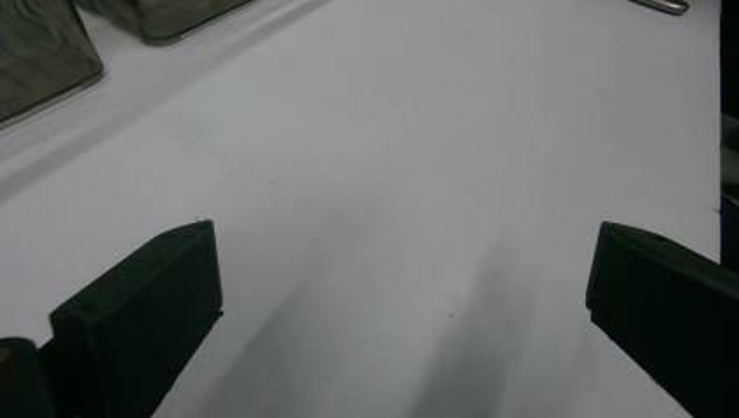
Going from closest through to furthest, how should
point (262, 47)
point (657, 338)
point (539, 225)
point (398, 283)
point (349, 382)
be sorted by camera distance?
1. point (657, 338)
2. point (349, 382)
3. point (398, 283)
4. point (539, 225)
5. point (262, 47)

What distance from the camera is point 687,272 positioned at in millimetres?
63

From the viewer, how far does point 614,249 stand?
0.250ft

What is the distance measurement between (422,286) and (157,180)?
0.106 m

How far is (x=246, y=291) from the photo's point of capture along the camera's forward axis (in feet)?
0.398

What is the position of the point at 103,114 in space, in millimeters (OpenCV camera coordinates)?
(-112, -40, 158)

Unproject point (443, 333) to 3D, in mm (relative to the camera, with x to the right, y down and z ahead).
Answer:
(24, 40, 122)

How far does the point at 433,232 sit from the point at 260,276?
6.5 centimetres

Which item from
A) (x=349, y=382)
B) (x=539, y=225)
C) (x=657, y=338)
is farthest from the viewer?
(x=539, y=225)

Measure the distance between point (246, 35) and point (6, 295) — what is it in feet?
0.514

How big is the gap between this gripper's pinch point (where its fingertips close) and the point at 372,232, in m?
0.029

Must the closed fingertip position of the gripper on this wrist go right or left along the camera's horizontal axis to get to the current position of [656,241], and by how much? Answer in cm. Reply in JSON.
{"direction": "right", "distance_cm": 4.6}

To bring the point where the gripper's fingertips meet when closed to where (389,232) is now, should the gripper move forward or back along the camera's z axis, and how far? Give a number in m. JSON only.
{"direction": "forward", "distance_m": 0.028}

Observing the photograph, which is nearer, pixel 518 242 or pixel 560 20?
pixel 518 242

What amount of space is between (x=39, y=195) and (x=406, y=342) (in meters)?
0.136

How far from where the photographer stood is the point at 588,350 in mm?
125

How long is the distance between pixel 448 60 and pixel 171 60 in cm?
14.6

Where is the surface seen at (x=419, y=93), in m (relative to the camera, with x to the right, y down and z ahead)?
(0.025, -0.059, 0.194)

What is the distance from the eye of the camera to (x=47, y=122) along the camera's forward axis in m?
0.151

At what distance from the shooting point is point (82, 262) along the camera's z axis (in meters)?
0.120

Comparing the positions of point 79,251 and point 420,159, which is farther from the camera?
point 420,159

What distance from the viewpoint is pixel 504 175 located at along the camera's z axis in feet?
0.549

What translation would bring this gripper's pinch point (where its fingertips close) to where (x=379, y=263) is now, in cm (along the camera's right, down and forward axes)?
(-0.6, 1.2, 2.0)

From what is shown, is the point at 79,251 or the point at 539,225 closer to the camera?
the point at 79,251

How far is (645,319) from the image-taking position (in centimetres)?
7.0

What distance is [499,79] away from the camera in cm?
21.2
